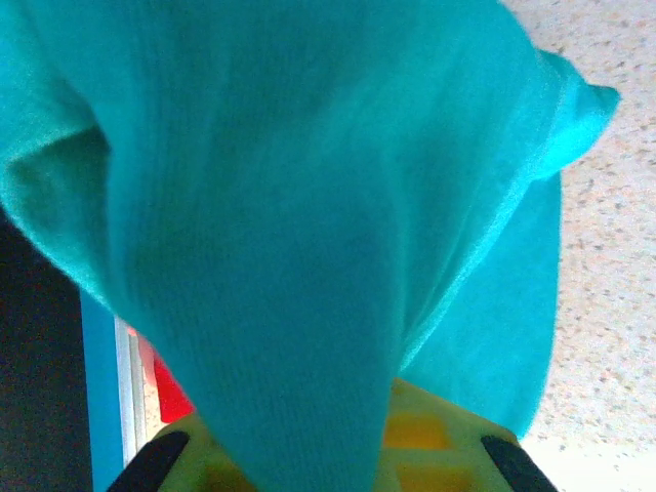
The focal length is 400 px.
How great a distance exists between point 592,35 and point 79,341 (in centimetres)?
43.8

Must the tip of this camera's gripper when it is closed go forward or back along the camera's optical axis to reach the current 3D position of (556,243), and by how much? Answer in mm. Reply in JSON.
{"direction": "forward", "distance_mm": 144}

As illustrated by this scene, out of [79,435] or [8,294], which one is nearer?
[8,294]

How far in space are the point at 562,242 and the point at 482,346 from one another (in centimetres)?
7.9

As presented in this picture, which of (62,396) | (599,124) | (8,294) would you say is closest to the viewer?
(599,124)

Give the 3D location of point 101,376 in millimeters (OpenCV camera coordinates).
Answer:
(-196, 114, 342)

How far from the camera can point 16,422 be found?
0.963 feet

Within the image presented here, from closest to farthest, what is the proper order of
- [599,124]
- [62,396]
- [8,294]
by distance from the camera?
[599,124] < [8,294] < [62,396]

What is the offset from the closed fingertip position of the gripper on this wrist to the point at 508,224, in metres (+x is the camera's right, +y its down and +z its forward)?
(0.106, -0.046, 0.143)

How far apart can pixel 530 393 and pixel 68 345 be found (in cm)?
35.6

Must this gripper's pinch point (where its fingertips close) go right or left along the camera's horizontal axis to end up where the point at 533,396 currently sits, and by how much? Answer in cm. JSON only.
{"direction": "right", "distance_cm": 12.4}

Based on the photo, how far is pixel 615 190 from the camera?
22.8 cm

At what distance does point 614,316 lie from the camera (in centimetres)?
23.1

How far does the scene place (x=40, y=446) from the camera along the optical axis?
31.0 centimetres

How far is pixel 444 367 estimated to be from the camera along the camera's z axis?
22.8cm

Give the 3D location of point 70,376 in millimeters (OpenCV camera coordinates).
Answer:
(-219, 111, 335)

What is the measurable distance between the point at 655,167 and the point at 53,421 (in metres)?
0.459

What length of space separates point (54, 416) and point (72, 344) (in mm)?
57

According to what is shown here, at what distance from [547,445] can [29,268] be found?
0.386 meters

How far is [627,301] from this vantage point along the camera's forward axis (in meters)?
0.229

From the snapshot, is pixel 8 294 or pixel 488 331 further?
pixel 8 294

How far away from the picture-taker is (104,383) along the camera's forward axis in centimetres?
34.2

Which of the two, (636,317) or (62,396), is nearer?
(636,317)

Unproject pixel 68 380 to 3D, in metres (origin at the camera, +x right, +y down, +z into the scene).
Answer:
(-0.219, 0.114, 0.333)

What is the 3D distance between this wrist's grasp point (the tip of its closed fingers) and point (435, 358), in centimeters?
15.0

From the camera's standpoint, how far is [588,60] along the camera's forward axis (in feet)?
0.748

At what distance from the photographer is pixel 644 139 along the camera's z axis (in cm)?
22.3
